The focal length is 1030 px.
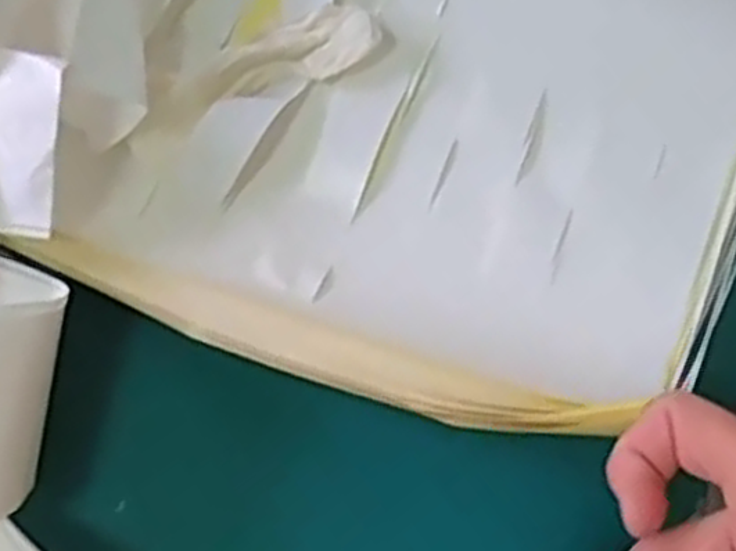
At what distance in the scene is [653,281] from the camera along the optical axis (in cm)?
34.1

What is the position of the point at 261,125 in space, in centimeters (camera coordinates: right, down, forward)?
(-3.8, -5.3, 36.2)

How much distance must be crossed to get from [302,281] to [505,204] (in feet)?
0.245

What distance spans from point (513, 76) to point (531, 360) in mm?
101

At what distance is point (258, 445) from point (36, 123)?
0.127 metres

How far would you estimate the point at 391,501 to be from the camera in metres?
0.340

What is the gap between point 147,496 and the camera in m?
0.335

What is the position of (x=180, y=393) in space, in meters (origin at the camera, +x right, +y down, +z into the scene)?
(-0.062, 0.039, 0.346)

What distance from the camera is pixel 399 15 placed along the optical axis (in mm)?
375

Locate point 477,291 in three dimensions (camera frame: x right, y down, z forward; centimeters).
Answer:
(3.7, 0.5, 34.8)

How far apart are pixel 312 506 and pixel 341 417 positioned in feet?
0.099

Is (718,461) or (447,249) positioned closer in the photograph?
(718,461)

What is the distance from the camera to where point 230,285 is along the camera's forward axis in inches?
13.39

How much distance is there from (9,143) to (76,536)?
0.417 feet

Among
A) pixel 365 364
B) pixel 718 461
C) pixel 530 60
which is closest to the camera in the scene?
pixel 718 461

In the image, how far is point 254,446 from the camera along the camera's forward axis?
1.135 feet

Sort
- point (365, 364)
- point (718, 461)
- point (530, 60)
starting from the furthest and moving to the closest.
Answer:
point (530, 60)
point (365, 364)
point (718, 461)

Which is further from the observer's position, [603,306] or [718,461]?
[603,306]

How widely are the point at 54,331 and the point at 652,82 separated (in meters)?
0.216

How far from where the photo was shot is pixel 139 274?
33.9cm

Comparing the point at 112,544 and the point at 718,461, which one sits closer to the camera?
the point at 718,461

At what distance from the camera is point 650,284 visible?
34.1cm

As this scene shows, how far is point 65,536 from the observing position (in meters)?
0.326
